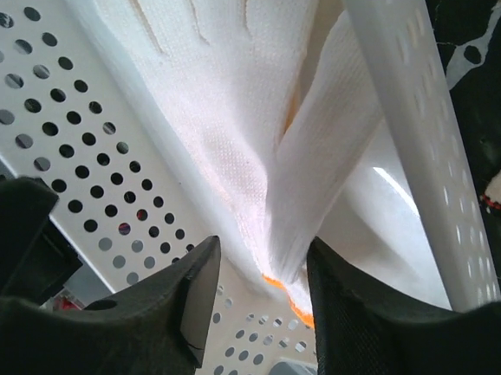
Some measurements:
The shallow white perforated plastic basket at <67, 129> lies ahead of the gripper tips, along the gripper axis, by 8.4 centimeters.
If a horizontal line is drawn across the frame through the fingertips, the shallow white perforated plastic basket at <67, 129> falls above it.
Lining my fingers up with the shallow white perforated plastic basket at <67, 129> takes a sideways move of 12.2 centimeters to the left.
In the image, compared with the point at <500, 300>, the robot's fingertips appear higher.
